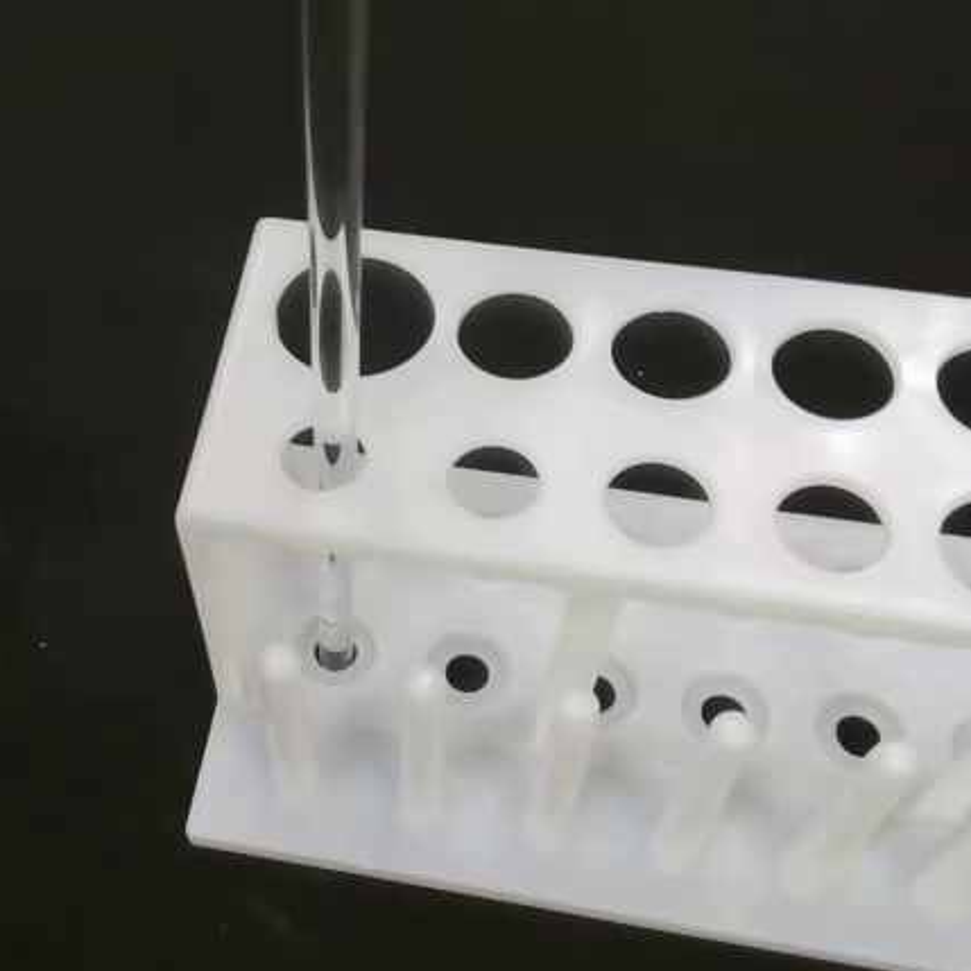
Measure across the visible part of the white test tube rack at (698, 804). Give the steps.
Physical size ~ 13.2 cm
Edge pixels: (591, 915), (665, 265)
Size in the image = sqrt((665 - 591)**2 + (915 - 265)**2) = 654 px
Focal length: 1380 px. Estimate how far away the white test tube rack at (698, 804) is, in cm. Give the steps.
Depth = focal length * physical size / size in the image = 1380 * 13.2 / 654 = 27.9 cm
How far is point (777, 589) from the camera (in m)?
0.226
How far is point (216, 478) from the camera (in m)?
0.242
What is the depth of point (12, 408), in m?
0.360
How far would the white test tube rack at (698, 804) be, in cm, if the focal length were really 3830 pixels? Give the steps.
Depth = focal length * physical size / size in the image = 3830 * 13.2 / 654 = 77.3 cm
